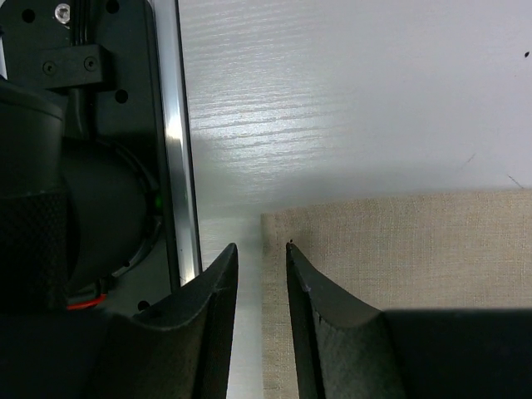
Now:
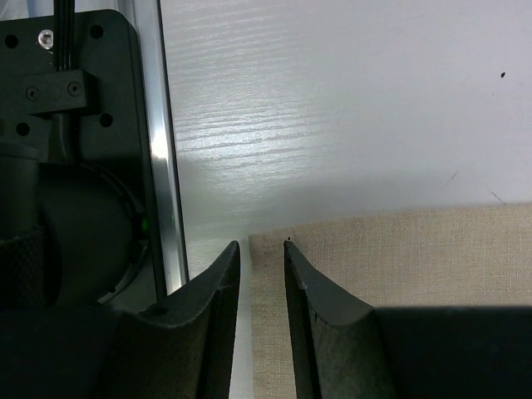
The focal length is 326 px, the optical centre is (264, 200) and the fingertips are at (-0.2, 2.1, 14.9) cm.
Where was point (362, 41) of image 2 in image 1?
[380, 18]
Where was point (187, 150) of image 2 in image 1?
[201, 128]
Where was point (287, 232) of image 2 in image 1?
[299, 211]
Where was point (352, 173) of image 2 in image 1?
[366, 154]
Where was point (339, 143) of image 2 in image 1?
[354, 123]
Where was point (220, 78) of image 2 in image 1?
[235, 56]
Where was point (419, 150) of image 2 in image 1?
[435, 132]
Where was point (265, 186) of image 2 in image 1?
[279, 166]
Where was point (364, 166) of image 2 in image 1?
[379, 147]
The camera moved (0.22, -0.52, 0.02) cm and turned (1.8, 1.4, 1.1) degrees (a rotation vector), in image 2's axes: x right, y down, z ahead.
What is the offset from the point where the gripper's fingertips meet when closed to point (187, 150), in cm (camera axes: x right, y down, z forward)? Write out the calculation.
In image 1: (201, 128)
Lens distortion: small
Corrected for the turn = (201, 128) rotated by (-1.8, -1.4, -1.1) degrees = (192, 140)
Shift in y = 140 - 150 = -10 px
Pixels from centre = 140 - 200 = -60 px
Depth = (focal length * move down - pixels from centre * move ahead) / shift = (326 * (-0.52) - (-60) * 0.02) / (-10) = (-169.52 - (-1.2)) / (-10) = -168.32 / (-10) = 16.8 cm
Right of the camera = (x - centre x) * depth / focal length = (187 - 264) * 16.8 / 326 = -4.0 cm
Down from the camera = (y - centre y) * depth / focal length = (150 - 200) * 16.8 / 326 = -2.6 cm
From the fingertips = (right, down, depth) - fingertips = (-4.0, -2.6, 16.8) - (-0.2, 2.1, 14.9) = (-3.8, -4.7, 1.9) cm
Between the fingers? no
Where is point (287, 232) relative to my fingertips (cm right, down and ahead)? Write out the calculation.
In image 1: (299, 211)
Lens distortion: small
Corrected for the turn = (299, 211) rotated by (-1.8, -1.4, -1.1) degrees = (291, 221)
Shift in y = 221 - 232 = -11 px
Pixels from centre = 221 - 200 = 21 px
Depth = (focal length * move down - pixels from centre * move ahead) / shift = (326 * (-0.52) - 21 * 0.02) / (-11) = (-169.52 - 0.42) / (-11) = -169.94 / (-11) = 15.4 cm
Right of the camera = (x - centre x) * depth / focal length = (287 - 264) * 15.4 / 326 = 1.1 cm
Down from the camera = (y - centre y) * depth / focal length = (232 - 200) * 15.4 / 326 = 1.5 cm
From the fingertips = (right, down, depth) - fingertips = (1.1, 1.5, 15.4) - (-0.2, 2.1, 14.9) = (1.3, -0.6, 0.5) cm
Between the fingers? maybe
